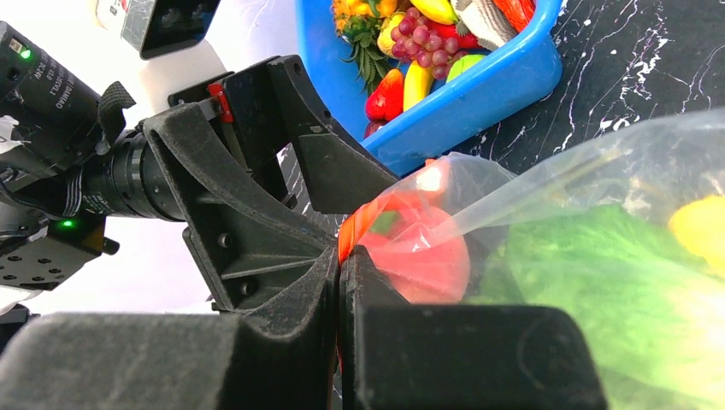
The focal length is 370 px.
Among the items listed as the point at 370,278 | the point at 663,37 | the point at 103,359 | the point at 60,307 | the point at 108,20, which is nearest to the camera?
the point at 103,359

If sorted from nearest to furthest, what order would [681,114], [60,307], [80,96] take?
[80,96], [681,114], [60,307]

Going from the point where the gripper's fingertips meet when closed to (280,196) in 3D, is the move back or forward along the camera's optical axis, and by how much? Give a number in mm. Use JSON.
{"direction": "forward", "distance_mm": 96}

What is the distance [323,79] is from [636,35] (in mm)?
364

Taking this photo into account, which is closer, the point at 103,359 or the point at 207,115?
the point at 103,359

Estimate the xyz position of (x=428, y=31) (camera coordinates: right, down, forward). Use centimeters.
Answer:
(7.9, -21.4, 44.4)

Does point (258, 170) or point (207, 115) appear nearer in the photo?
point (207, 115)

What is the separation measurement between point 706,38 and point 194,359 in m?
0.435

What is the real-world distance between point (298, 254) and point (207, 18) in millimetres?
121

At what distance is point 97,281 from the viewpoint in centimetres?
66.6

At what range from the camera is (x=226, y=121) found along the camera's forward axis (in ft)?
0.619

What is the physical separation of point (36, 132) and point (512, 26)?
403mm

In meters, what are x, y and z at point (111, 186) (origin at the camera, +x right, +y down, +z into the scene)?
(-0.141, -0.012, 0.207)

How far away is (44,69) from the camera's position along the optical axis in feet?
0.556

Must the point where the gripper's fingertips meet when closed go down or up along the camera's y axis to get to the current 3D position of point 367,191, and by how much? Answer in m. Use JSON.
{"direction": "up", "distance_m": 0.028}

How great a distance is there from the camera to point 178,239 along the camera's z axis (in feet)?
2.408

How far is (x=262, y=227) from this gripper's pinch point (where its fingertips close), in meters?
0.041

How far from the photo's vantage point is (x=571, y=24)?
0.389 m

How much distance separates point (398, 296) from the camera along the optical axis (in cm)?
9.1

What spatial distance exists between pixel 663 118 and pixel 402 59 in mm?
305

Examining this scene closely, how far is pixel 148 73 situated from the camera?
0.160 m

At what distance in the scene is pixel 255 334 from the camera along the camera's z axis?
0.112ft

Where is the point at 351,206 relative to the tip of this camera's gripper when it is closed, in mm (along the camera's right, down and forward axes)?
(1, -19, 93)

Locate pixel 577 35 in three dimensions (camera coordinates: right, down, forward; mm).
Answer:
(224, -181, 383)

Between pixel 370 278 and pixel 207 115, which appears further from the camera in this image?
pixel 207 115

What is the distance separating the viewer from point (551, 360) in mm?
31

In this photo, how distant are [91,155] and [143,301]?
0.637m
